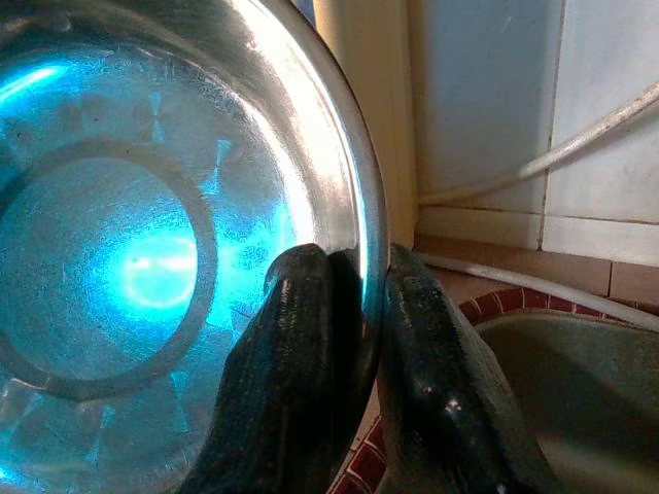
[request] Tell me the distance from the viewpoint to the spot at <53, 210>. (in inches) Roughly is fine. Answer in JSON.
[reply] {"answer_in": 5}
[request] Depth to the spot at <154, 453>, please. (in inches) Roughly is fine. Answer in JSON.
[reply] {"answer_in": 4}
[request] is the spot at <447, 168> closer than 30 inches to the camera
Answer in JSON.
[reply] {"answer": true}
